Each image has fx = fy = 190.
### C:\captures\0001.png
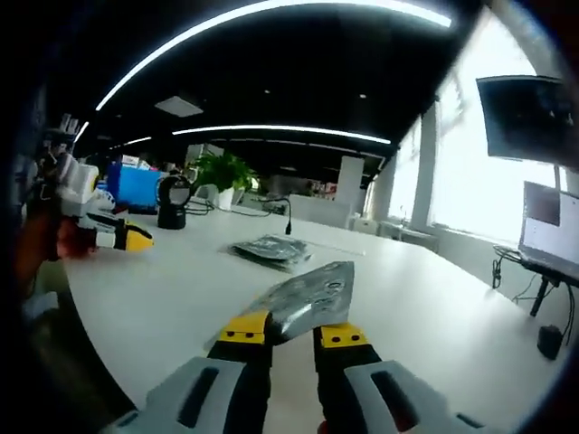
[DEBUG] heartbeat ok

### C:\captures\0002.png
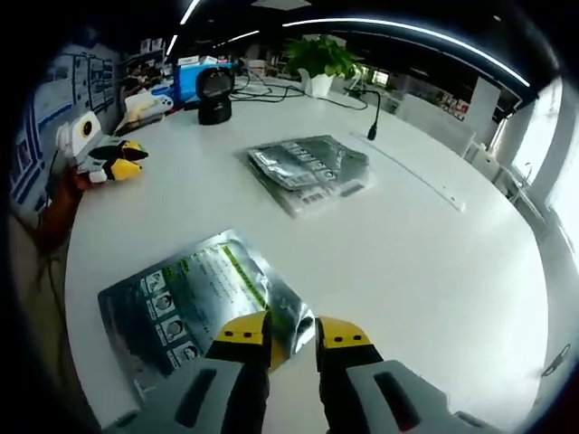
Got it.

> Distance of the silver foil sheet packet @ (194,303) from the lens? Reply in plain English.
Around 0.113 metres.
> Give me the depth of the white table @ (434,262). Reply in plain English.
The white table @ (434,262) sits about 0.172 metres away.
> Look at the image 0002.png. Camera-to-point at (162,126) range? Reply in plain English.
It's about 0.347 metres away.
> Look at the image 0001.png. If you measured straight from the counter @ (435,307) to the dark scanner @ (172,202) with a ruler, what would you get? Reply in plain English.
Straight line: 0.589 metres.
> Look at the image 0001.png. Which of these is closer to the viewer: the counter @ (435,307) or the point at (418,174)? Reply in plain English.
Going with the counter @ (435,307).
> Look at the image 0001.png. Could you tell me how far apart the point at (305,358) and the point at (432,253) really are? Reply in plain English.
That's roughly 0.845 metres.
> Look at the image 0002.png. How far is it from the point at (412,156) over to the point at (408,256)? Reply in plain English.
roughly 0.324 metres
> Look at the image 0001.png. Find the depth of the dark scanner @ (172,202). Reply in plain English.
0.393 metres, roughly.
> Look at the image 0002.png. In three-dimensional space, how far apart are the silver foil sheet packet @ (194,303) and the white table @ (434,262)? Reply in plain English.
It comes to 0.232 metres.
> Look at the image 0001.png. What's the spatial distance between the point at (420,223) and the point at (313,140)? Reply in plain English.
I get 3.374 metres.
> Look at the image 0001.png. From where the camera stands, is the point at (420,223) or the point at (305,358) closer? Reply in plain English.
The point at (305,358) is closer.
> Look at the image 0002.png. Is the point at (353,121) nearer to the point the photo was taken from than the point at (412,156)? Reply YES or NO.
NO.
